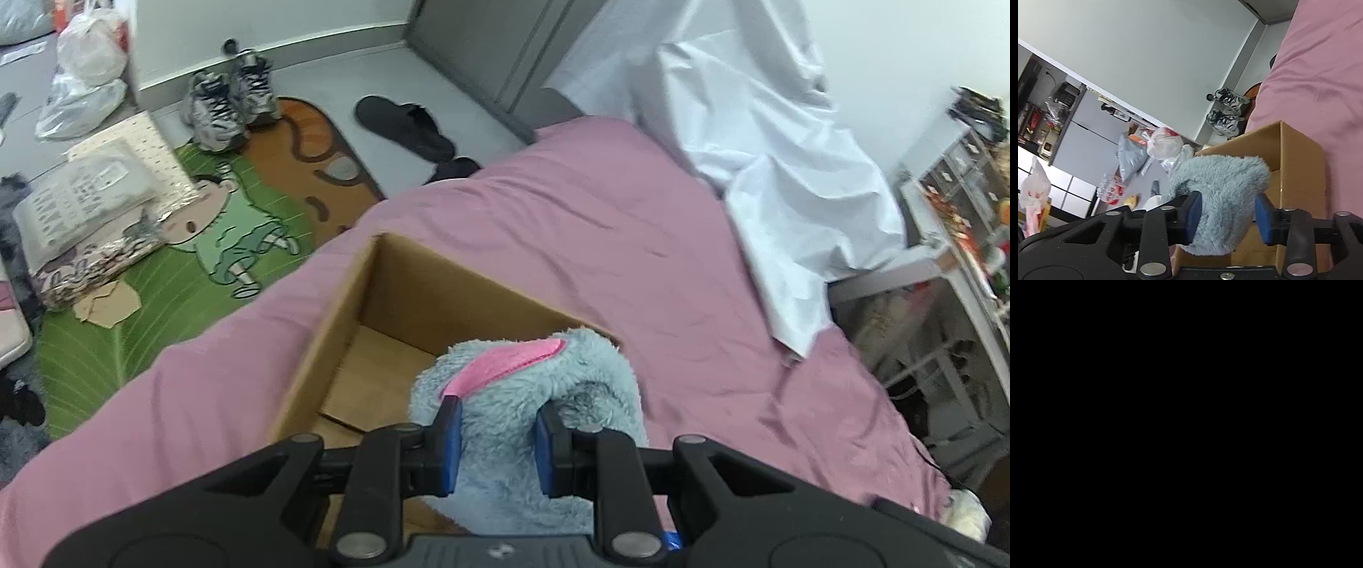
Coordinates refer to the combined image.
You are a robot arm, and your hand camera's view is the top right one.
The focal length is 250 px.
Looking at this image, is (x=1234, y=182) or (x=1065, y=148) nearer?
(x=1234, y=182)

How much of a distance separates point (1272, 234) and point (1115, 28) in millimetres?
1293

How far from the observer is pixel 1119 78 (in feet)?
3.97

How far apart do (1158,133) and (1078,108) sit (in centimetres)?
124.7

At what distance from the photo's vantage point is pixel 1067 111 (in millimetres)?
2262

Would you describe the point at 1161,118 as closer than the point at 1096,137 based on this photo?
Yes

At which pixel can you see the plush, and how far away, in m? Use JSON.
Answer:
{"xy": [1220, 181], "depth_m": 0.155}

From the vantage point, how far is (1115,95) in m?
1.22

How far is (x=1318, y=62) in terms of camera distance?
343 millimetres

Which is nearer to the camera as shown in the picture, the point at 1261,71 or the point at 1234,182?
the point at 1234,182

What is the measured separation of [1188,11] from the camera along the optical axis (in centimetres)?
129.1

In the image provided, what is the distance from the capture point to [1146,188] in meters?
1.85

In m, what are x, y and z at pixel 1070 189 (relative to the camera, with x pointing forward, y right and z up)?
(2.712, -1.455, -0.577)

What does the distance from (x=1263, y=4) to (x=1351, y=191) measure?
1458 millimetres

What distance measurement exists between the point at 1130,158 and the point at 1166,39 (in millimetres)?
1126

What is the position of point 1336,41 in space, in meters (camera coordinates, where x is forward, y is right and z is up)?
(0.324, 0.225, 0.159)

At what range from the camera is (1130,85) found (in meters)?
1.24

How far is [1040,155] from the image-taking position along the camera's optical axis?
2328 millimetres

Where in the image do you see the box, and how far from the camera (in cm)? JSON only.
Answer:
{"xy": [1301, 158], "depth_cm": 22.6}
